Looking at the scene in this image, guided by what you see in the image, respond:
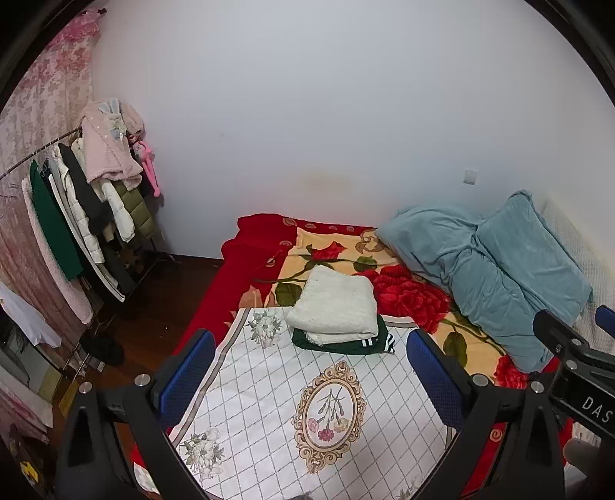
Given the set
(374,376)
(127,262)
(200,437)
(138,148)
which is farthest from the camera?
(127,262)

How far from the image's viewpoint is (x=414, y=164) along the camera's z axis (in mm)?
1097

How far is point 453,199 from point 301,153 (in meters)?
0.912

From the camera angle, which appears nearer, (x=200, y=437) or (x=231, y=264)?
(x=200, y=437)

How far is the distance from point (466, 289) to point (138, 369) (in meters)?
1.786

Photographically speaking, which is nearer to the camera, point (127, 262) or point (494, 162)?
point (494, 162)

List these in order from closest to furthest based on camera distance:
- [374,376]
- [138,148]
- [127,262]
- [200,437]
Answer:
[200,437] → [374,376] → [138,148] → [127,262]

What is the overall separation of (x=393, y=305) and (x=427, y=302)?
15.9 cm

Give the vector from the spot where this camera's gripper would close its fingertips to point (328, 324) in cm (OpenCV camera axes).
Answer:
(5.8, 17.1, 59.3)

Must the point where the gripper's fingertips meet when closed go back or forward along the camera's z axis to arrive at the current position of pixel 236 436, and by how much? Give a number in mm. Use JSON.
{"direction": "forward", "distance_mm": 385}

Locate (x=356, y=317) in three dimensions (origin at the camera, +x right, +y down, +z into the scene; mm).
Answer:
(150, 185, 722)

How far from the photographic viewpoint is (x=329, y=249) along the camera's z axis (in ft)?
3.970

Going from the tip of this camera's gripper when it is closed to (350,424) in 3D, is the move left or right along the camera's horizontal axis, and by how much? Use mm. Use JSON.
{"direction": "right", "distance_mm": 120}

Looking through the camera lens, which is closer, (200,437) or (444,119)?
(200,437)

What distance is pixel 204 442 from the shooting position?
47.9 centimetres

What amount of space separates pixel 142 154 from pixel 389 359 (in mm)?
1823

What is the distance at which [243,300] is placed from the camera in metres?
0.930

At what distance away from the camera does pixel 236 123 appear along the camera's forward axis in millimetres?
1093

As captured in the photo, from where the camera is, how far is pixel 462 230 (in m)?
0.888

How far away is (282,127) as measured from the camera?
1.088m

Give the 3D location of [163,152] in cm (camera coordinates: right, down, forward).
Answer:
(-98.3, -71.6, 122.8)

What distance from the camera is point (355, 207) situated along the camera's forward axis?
1.315 meters

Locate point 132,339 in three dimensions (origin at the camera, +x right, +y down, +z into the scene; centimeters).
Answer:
(-118.4, 53.9, 116.6)

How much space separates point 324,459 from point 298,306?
505 millimetres

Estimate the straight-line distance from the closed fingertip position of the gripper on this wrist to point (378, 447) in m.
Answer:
0.654

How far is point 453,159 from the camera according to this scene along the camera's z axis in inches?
40.32

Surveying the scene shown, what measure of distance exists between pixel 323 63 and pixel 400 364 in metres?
1.340
